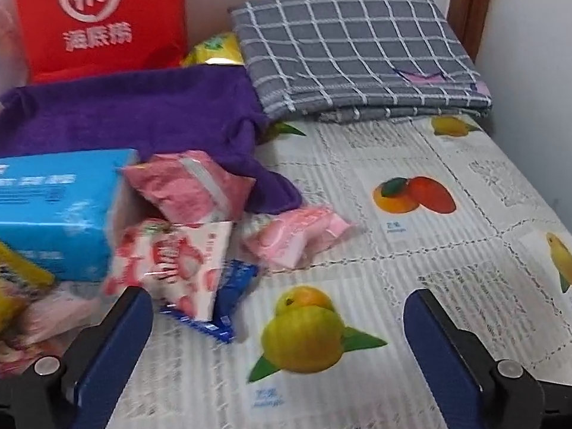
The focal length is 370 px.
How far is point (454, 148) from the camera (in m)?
0.379
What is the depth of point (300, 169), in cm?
34.3
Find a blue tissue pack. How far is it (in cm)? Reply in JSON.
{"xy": [62, 209], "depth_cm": 21.1}
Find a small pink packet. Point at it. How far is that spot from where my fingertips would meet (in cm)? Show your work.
Where the fingertips would meet: at (281, 295), depth ≈ 12.9 cm
Small pink packet: at (299, 233), depth ≈ 25.0 cm
Forward = object depth - fingertip depth = 25.0 - 12.9 = 12.1 cm
Right of the fingertips ≈ 1.3 cm
Down from the fingertips ≈ -1.0 cm
Straight-line distance = sqrt(forward^2 + right^2 + down^2) = sqrt(12.1^2 + 1.3^2 + (-1.0)^2) = 12.2 cm
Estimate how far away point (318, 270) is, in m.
0.255
